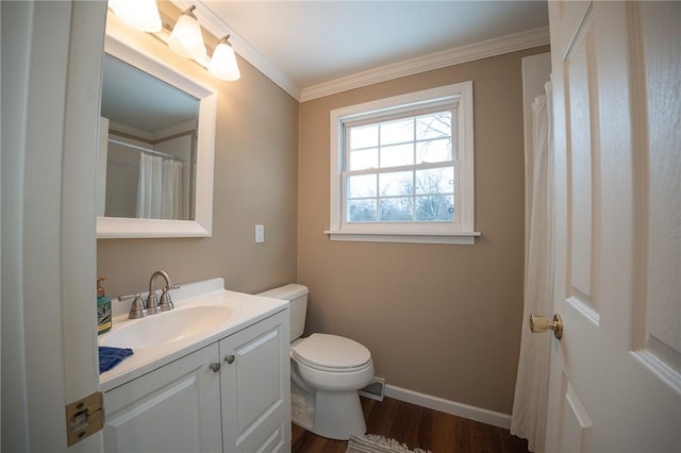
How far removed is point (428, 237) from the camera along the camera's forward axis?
1.64 metres

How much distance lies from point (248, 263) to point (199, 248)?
0.34m

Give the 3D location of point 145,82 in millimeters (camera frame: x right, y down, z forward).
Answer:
(-852, -629, 1085)

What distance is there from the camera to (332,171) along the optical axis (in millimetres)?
1929

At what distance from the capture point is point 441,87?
1626 mm

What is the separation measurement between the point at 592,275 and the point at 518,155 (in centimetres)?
120

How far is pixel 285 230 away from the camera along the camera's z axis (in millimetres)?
1911

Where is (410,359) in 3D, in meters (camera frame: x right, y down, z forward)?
(0.47, 0.91, 1.69)

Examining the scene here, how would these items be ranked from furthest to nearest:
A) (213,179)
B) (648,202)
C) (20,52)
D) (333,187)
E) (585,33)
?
(333,187), (213,179), (585,33), (648,202), (20,52)

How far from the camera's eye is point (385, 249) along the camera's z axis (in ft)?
5.79

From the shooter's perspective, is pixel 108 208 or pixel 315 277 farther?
pixel 315 277

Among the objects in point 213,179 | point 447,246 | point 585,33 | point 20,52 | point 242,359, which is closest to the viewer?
point 20,52

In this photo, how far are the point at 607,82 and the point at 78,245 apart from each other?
0.87 metres

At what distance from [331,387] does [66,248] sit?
4.41 ft

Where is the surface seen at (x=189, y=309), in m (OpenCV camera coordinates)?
(-0.68, 0.38, 1.12)

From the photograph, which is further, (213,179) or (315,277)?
(315,277)

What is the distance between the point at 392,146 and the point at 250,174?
3.40 ft

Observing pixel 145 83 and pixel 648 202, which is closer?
pixel 648 202

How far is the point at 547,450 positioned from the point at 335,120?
1.99 m

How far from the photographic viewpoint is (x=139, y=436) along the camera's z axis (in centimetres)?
67

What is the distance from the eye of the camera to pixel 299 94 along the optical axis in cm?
202

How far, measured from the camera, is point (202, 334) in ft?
2.79

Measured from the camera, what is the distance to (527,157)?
1.37 metres
